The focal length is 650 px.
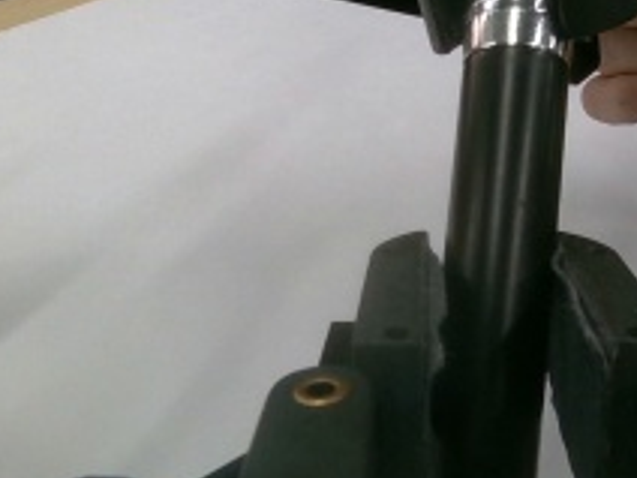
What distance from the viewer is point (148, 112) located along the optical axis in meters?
0.375

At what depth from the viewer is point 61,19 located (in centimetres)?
48.3

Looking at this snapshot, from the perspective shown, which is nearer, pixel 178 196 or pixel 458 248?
pixel 458 248

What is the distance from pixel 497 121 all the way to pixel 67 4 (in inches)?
21.79

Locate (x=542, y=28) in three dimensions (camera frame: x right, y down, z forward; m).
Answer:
(0.029, -0.028, 0.082)

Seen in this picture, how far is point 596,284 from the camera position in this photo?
3.11 inches

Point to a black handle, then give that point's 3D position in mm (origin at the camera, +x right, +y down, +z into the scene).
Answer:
[503,260], at (25, 3, 84)

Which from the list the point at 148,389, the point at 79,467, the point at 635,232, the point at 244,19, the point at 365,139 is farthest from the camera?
the point at 244,19

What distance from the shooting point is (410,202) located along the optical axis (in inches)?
12.29

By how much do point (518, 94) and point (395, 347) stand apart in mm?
37

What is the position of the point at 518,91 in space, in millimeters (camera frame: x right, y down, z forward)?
(26, -19, 83)

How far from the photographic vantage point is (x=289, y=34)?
485 mm

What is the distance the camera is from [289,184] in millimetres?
322

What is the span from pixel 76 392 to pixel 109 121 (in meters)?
0.186

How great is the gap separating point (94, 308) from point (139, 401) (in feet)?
0.162

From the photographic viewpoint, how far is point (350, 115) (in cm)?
38.4

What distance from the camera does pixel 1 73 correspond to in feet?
1.334

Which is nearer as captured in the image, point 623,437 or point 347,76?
point 623,437
